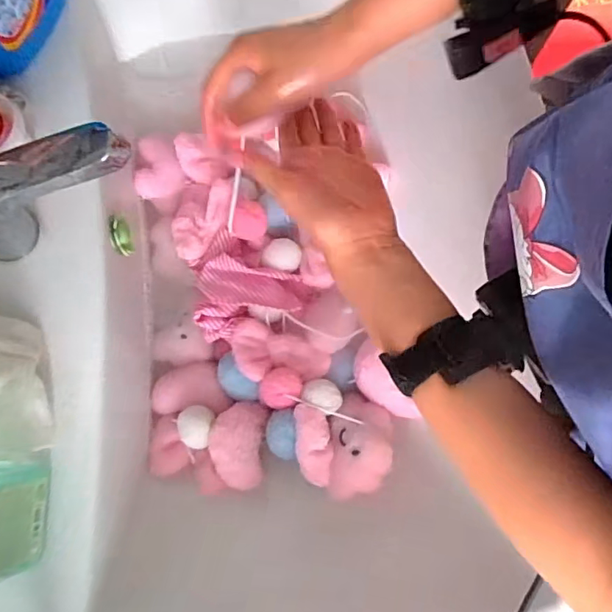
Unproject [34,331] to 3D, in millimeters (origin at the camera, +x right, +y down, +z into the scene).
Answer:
(-215, 20, 401)

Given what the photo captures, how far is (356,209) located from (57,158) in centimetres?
19.1

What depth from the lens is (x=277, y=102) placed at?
0.357 meters

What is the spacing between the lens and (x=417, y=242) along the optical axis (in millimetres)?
484

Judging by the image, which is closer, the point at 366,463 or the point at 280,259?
the point at 366,463

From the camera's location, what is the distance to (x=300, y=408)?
1.435ft

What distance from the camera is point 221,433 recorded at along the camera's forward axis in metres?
0.439

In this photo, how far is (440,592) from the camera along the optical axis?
1.201ft

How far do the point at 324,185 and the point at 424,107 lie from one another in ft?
0.675

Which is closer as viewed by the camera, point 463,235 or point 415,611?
point 415,611

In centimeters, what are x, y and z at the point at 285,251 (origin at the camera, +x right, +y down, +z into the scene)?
(-2.0, -5.3, 49.2)

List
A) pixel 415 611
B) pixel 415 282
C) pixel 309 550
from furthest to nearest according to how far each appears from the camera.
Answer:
pixel 309 550
pixel 415 611
pixel 415 282

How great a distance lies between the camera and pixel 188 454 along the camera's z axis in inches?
18.30

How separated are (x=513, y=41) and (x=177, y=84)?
0.353 meters

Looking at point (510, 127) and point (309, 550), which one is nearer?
point (309, 550)

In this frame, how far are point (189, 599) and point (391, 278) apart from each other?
0.970 feet

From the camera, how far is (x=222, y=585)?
1.292 ft

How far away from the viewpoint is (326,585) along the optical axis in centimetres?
38.2

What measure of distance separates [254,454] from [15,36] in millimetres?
403

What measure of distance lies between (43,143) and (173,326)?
21.8 cm

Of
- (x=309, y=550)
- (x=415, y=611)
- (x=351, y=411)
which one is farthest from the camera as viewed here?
(x=351, y=411)

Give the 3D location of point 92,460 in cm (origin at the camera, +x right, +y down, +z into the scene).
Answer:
(-19.4, 14.1, 46.0)

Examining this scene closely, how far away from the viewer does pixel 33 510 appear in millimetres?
357
